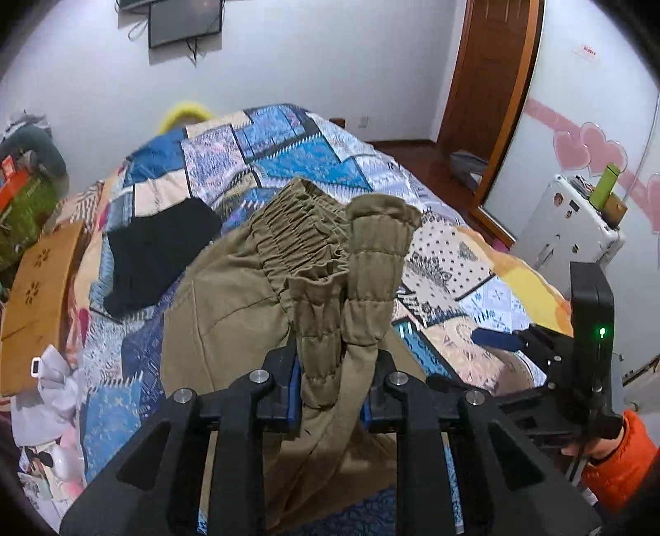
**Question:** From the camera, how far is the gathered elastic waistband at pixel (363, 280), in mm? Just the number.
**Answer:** 85

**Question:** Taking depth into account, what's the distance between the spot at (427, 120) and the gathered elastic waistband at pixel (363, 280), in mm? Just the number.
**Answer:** 2560

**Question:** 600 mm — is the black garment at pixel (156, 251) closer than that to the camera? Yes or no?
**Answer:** Yes

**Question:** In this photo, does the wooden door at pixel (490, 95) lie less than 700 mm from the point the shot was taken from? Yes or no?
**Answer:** No

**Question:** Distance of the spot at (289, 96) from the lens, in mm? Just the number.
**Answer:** 1348

